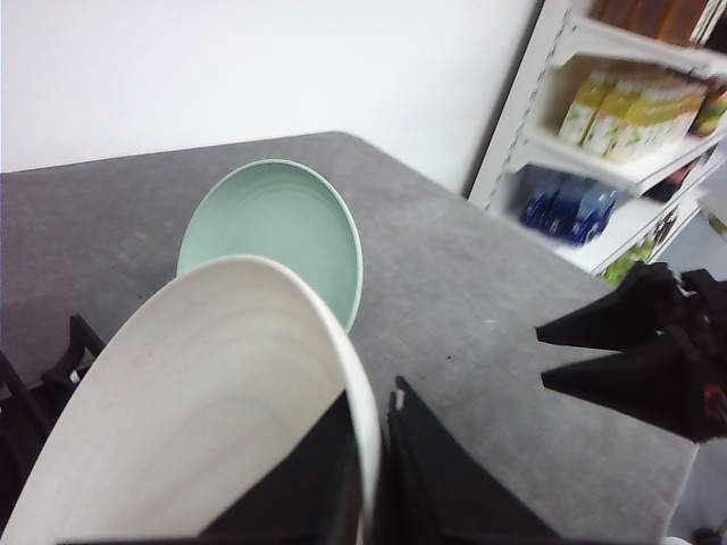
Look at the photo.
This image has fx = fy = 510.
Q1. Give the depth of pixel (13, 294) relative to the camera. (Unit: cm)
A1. 48.9 centimetres, roughly.

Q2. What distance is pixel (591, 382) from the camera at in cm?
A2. Pixel (591, 382) sits about 30.6 centimetres away.

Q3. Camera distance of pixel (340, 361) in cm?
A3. Somewhere near 11.6 centimetres.

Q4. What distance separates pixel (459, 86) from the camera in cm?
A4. The camera is 129.3 centimetres from pixel (459, 86).

